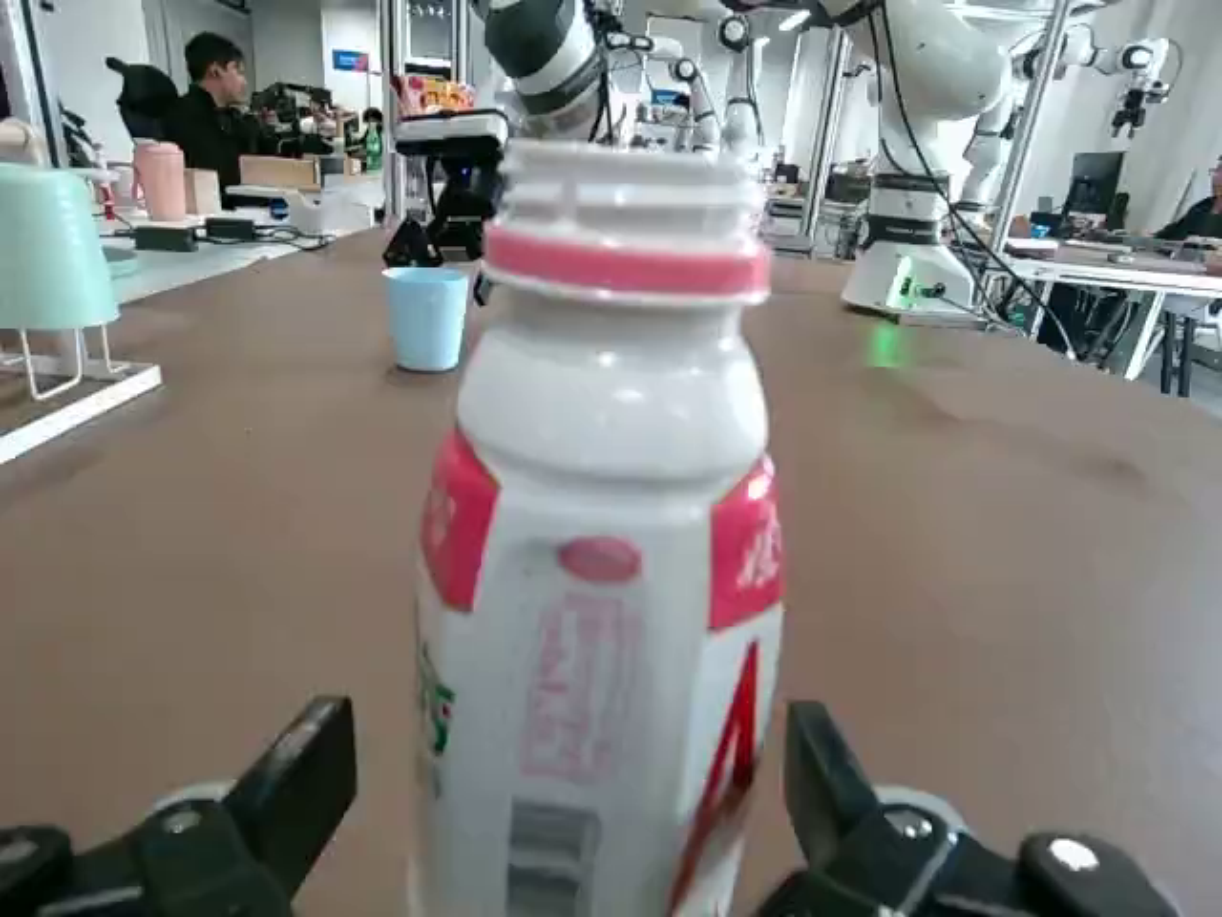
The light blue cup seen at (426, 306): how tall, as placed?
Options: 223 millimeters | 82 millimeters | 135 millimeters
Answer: 82 millimeters
